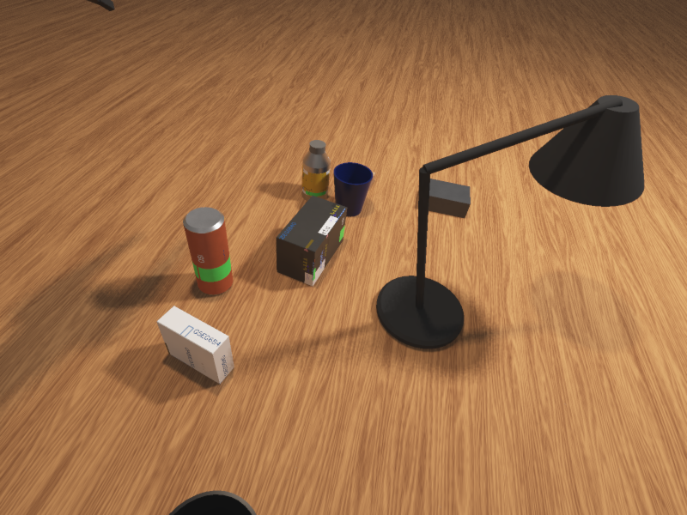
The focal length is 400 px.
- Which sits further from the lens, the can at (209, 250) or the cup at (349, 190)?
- the cup
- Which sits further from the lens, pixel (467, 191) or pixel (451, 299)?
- pixel (467, 191)
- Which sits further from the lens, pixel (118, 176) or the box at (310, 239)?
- pixel (118, 176)
